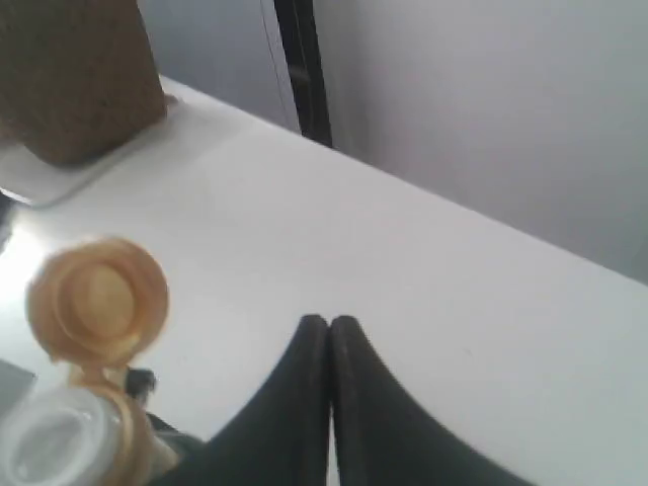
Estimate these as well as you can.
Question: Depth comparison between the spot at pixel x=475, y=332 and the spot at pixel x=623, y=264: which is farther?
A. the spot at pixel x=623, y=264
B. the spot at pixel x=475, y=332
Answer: A

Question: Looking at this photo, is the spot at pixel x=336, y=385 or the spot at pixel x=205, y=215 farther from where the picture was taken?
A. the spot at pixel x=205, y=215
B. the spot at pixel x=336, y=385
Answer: A

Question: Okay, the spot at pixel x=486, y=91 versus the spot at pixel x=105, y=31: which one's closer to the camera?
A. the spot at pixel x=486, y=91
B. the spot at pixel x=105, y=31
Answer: B

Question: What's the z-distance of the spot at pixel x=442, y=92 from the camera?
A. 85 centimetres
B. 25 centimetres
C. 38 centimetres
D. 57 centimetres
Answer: A

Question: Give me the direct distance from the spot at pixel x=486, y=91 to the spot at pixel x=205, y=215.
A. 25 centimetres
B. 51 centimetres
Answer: B

